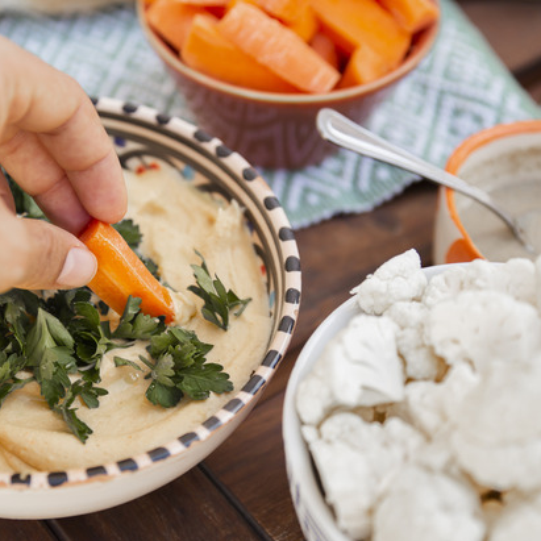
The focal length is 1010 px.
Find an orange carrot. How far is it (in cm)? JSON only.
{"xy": [227, 59], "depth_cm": 50.7}
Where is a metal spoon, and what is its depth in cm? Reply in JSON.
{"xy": [410, 163], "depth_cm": 46.6}
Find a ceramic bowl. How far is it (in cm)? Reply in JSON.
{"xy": [134, 470], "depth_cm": 34.9}
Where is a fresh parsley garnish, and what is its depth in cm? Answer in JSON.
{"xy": [84, 340], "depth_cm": 41.1}
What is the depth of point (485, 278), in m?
0.350
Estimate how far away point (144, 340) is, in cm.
41.8
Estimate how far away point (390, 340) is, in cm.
34.1
